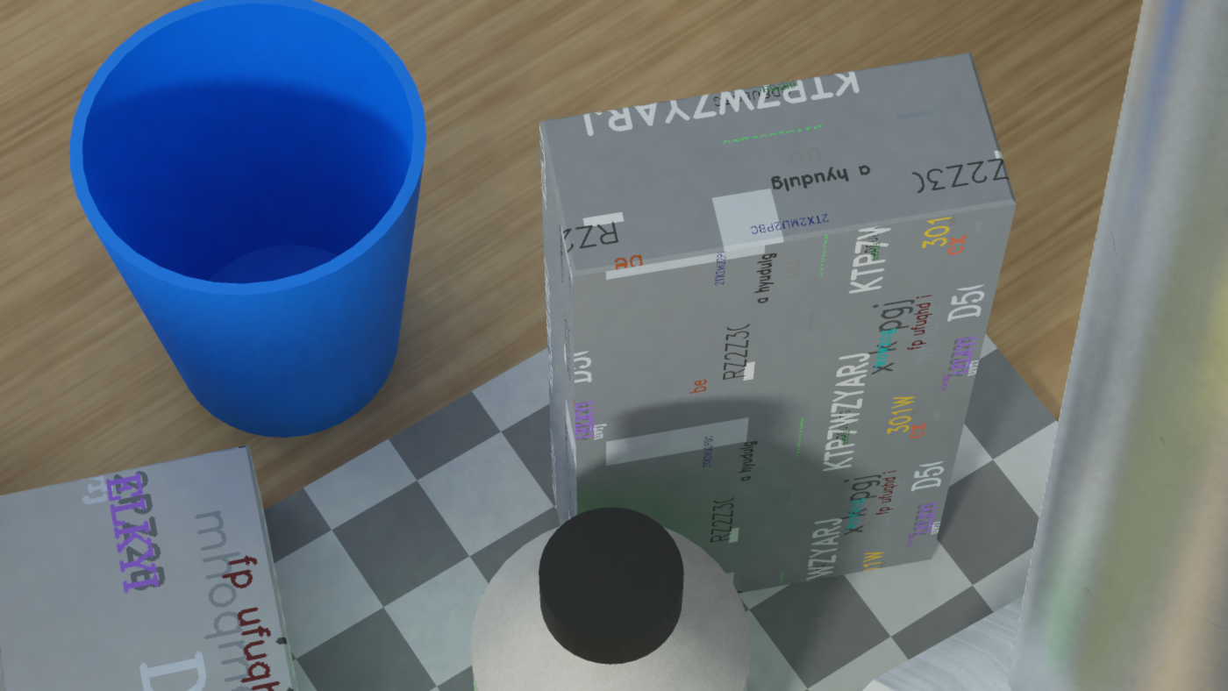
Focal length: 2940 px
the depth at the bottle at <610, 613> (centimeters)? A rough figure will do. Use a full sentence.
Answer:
The bottle at <610, 613> appears at a camera distance of 60 centimeters.
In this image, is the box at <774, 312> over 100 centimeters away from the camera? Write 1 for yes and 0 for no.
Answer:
0
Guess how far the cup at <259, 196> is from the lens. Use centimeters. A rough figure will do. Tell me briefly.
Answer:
The cup at <259, 196> is at a depth of 77 centimeters.
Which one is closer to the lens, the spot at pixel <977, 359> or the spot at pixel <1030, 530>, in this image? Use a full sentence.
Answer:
For the spot at pixel <977, 359> versus the spot at pixel <1030, 530>, closer to the camera is the spot at pixel <977, 359>.
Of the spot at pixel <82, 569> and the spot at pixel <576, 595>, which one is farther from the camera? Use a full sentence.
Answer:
Seen from the camera, of the spot at pixel <576, 595> and the spot at pixel <82, 569> the further one is the spot at pixel <82, 569>.
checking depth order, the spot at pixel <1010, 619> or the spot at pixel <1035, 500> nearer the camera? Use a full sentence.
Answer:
Looking at the spot at pixel <1010, 619> and the spot at pixel <1035, 500>, what sits nearer the lens is the spot at pixel <1010, 619>.
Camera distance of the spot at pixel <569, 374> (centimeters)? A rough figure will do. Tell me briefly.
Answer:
The depth of the spot at pixel <569, 374> is 63 centimeters.
